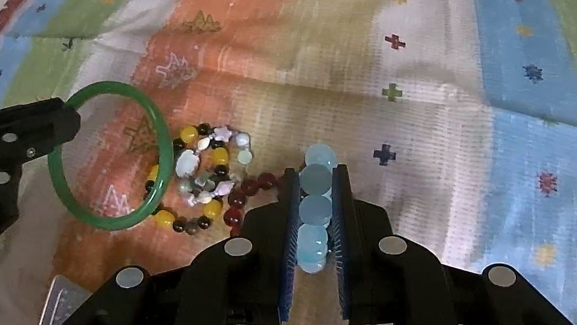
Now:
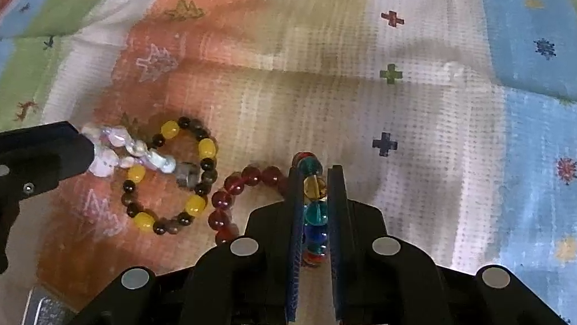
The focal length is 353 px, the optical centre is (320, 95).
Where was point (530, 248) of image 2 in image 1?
[512, 252]
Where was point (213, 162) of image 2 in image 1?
[226, 168]
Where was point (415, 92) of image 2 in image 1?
[413, 109]
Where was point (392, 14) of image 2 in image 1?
[394, 38]
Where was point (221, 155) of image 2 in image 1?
[236, 161]
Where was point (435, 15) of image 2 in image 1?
[434, 40]
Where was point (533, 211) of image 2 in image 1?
[515, 219]
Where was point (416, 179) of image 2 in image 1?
[412, 186]
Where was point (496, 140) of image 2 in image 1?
[484, 154]
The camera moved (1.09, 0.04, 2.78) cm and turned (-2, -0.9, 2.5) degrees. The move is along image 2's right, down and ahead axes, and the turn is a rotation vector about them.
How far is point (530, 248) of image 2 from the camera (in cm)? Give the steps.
In image 1: (512, 252)
Lens distortion: too large to triangulate
Estimated depth ≈ 18.4 cm
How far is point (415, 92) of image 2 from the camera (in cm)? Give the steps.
In image 1: (413, 109)
Lens distortion: small
Without the rotation = (413, 109) rotated by (2, 0.9, -2.5) degrees = (419, 93)
Disparity in x = 419 - 415 = 4 px, too small to triangulate
Estimated depth ≈ 24.3 cm
